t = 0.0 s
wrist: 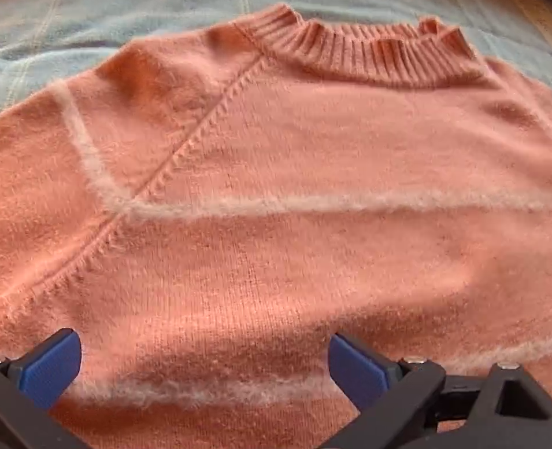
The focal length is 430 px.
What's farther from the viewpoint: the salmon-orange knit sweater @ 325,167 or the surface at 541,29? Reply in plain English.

I think the surface at 541,29.

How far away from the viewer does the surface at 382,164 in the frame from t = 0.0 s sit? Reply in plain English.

I'd estimate 23.1 centimeters.

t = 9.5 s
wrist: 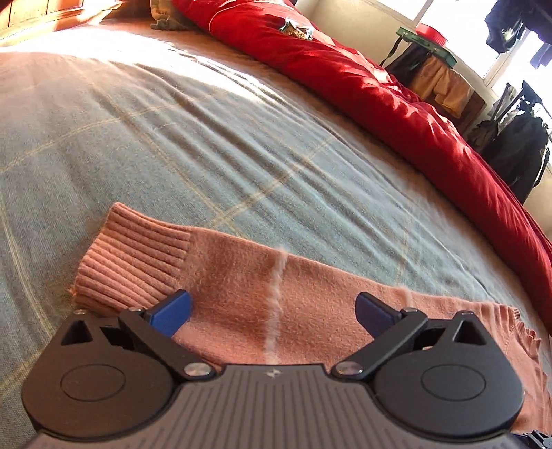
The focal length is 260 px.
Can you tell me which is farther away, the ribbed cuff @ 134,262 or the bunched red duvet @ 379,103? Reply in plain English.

The more distant is the bunched red duvet.

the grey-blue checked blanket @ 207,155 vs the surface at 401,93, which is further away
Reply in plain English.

The surface at 401,93 is further.

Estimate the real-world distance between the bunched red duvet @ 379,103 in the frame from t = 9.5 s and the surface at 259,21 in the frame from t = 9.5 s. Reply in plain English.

Straight line: 36.2 centimeters.

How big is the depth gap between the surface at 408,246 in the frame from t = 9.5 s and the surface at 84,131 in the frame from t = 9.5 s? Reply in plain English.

Just about 10.7 centimeters.

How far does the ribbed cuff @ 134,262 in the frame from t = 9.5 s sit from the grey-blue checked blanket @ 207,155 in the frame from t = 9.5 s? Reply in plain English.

13.2 centimeters

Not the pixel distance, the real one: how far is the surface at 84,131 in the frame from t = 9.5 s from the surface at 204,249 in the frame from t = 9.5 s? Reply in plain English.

17.2 centimeters

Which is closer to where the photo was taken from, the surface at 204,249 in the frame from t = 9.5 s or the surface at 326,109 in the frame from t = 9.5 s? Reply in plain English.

The surface at 204,249 in the frame from t = 9.5 s, it seems.

